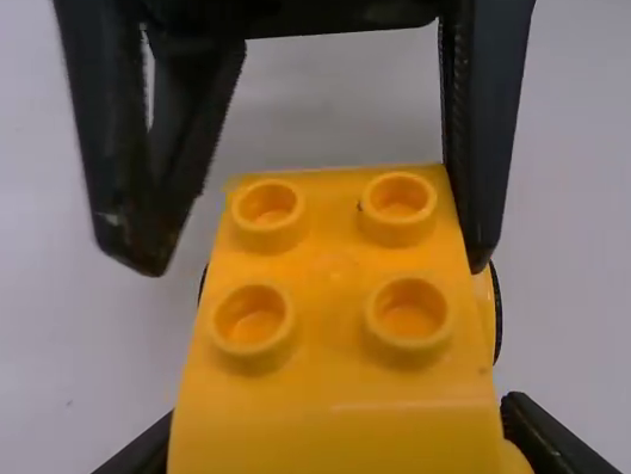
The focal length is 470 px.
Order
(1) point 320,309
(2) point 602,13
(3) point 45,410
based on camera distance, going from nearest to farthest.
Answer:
(1) point 320,309
(3) point 45,410
(2) point 602,13

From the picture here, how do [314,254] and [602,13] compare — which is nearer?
[314,254]

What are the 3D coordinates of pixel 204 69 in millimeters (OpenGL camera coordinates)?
(-24, 36, -105)

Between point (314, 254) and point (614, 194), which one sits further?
point (614, 194)

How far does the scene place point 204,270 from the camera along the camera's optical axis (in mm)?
134

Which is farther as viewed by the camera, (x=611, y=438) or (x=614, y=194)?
(x=614, y=194)

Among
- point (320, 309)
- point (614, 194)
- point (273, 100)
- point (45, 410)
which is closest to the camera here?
point (320, 309)

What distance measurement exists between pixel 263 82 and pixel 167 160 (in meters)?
0.126

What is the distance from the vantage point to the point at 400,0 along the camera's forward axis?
0.377 ft

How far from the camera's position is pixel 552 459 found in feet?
0.192

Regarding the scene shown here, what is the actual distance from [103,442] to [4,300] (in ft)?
0.179

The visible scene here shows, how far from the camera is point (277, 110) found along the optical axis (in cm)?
18.4

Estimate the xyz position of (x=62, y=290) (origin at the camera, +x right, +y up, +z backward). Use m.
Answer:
(-0.070, -0.015, -0.133)

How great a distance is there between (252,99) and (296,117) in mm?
23

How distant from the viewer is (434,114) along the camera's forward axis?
6.99 inches

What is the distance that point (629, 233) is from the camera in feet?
0.433

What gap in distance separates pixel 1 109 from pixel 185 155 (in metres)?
0.153

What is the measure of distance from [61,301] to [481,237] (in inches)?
4.55

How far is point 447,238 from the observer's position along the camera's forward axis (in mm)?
64

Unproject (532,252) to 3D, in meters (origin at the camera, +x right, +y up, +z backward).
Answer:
(0.063, -0.004, -0.130)

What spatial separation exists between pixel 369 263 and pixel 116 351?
3.34 inches

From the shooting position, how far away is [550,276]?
0.124 meters

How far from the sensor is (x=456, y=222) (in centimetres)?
6.2
